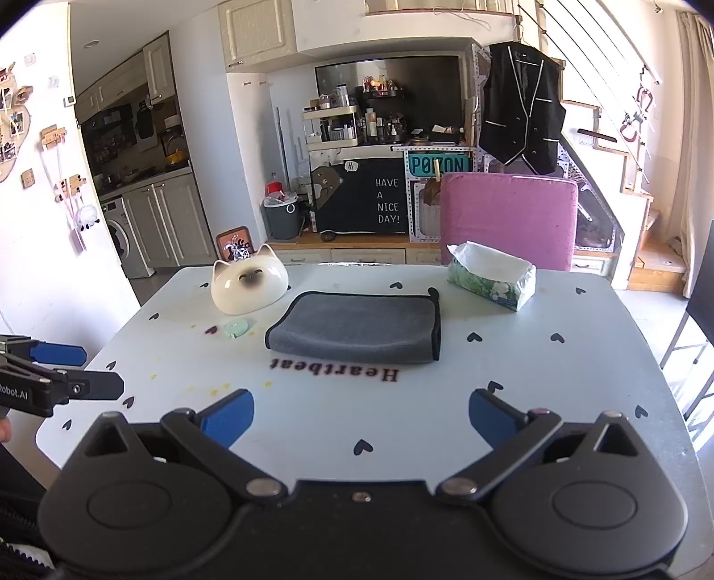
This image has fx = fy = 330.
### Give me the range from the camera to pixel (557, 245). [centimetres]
Approximately 156.0cm.

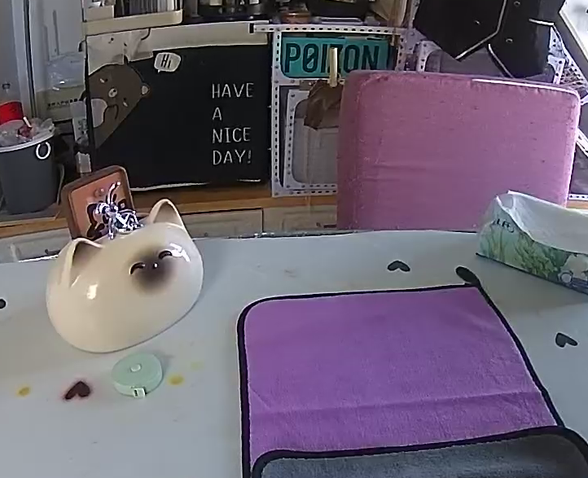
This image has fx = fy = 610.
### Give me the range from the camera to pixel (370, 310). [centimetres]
Approximately 66.2cm.

